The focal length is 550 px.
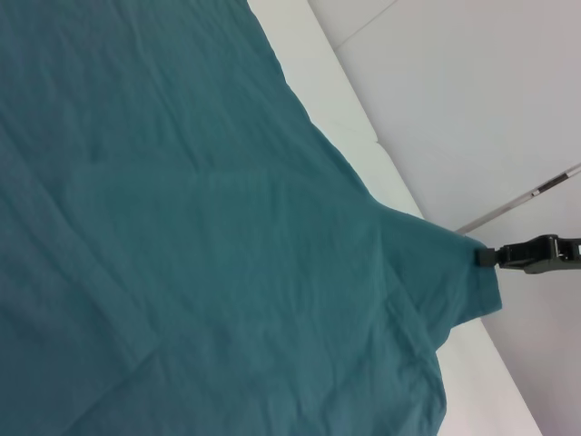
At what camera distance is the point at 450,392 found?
0.55 metres

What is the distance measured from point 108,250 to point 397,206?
52.6 cm

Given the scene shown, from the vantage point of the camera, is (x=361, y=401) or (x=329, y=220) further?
(x=329, y=220)

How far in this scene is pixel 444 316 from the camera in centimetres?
57.6

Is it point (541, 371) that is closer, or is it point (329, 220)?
point (329, 220)

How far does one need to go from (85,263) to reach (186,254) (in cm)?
7.4

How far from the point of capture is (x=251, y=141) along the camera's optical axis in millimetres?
481

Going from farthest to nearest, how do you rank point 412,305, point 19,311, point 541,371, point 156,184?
point 541,371, point 412,305, point 156,184, point 19,311

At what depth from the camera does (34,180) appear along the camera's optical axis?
26.4 cm

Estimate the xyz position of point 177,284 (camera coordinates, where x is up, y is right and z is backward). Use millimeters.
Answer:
(-35, -59, -306)

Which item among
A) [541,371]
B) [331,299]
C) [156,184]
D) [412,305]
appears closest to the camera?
[156,184]

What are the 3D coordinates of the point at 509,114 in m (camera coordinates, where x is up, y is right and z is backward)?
(0.147, 0.312, -0.774)

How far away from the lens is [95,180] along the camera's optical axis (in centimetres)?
29.8

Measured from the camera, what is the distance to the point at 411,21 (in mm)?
872

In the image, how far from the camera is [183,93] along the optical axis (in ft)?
1.41

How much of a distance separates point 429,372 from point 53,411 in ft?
1.17

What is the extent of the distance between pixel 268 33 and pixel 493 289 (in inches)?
16.07

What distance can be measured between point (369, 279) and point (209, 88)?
224 millimetres

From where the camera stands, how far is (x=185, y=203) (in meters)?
0.35

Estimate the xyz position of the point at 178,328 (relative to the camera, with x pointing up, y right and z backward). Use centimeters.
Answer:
(-5.6, -5.5, -28.9)

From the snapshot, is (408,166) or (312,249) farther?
(408,166)

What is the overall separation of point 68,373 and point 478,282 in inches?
19.83

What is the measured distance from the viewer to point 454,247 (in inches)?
24.33
